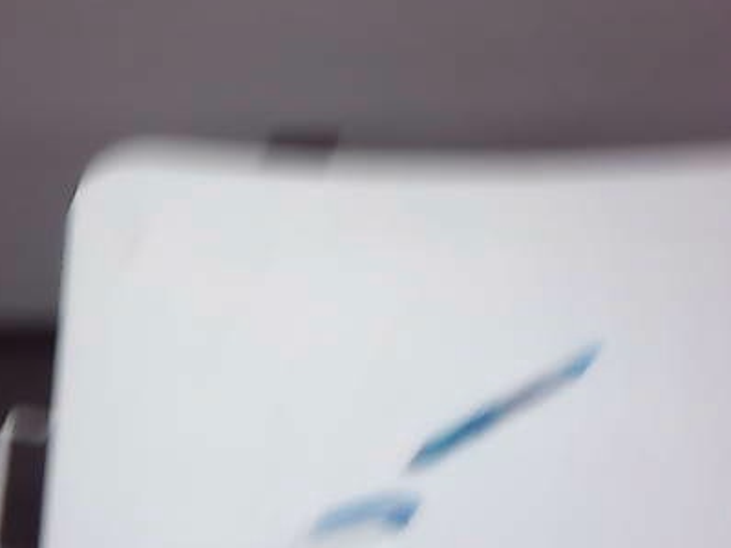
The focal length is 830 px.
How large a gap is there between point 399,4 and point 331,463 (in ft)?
1.89

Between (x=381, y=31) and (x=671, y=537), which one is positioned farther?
(x=381, y=31)

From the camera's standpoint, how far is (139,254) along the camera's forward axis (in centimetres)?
51.9

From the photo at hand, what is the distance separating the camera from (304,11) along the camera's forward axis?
33.99 inches

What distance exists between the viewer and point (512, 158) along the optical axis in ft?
3.53

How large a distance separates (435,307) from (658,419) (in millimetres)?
143

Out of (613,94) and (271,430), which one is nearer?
(271,430)

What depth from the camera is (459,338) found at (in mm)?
511

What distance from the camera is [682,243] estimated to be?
23.11 inches

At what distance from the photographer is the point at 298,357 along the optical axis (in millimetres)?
486

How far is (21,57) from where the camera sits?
0.85m

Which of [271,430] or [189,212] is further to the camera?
[189,212]

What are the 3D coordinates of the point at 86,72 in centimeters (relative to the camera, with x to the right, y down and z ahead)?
(-29.7, -21.5, 87.7)

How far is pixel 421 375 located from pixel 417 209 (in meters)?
0.14

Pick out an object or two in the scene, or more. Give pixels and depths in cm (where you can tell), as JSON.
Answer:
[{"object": "pale bracket", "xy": [15, 497]}, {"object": "pen", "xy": [501, 406], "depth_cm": 48.3}]

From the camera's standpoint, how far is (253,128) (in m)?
0.97

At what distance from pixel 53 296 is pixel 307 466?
82.1 centimetres

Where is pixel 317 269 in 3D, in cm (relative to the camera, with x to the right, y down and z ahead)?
(-3.1, -0.3, 53.1)
